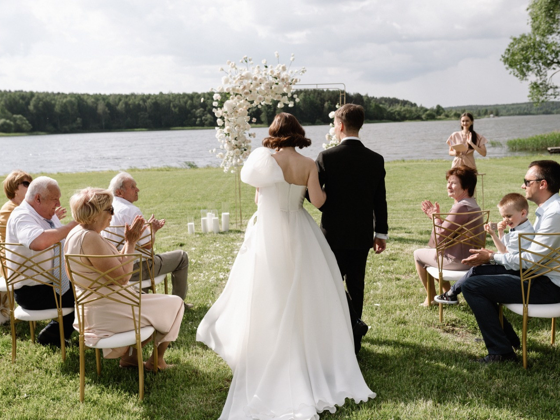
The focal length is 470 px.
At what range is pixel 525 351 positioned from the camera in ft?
12.5

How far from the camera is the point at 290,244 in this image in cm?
383

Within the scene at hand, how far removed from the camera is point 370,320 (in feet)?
16.7

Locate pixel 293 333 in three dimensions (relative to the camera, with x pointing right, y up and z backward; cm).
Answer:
(11, -96, -366)

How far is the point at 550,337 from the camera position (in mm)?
4440

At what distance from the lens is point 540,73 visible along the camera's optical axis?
1044 inches

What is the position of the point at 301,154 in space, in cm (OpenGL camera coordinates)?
(17, 44, -377)

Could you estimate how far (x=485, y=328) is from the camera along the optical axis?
398 centimetres

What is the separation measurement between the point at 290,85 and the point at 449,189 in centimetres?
326

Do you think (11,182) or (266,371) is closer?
(266,371)

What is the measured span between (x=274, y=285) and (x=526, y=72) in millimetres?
28101

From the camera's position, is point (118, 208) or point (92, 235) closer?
point (92, 235)

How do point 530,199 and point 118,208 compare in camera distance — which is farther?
point 118,208

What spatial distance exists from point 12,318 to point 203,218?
5.91 meters

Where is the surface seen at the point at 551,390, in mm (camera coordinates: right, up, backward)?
(2037, -1349, -3506)

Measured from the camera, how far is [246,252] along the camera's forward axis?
4.02 metres

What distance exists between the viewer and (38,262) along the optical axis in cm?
426

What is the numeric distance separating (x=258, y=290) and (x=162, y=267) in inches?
81.1

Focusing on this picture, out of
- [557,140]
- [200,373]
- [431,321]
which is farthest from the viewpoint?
[557,140]

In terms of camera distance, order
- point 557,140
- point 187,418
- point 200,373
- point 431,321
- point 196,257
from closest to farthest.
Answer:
point 187,418, point 200,373, point 431,321, point 196,257, point 557,140

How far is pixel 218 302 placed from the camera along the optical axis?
13.7ft

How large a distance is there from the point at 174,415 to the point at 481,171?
62.0 ft

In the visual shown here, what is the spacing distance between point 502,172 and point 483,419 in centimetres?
1801
